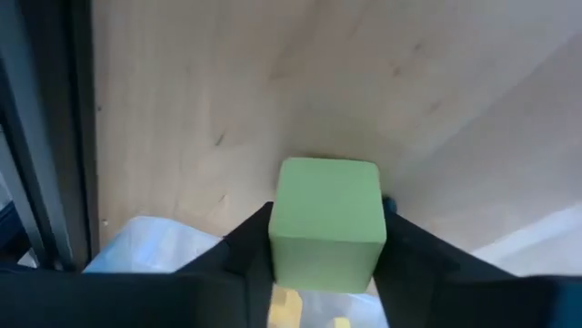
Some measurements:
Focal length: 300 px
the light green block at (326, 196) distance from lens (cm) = 8.5
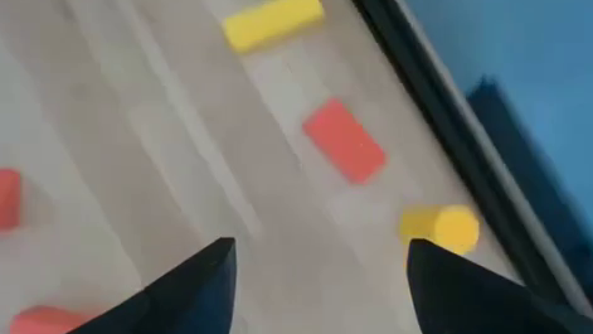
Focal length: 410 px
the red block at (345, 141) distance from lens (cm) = 29.9
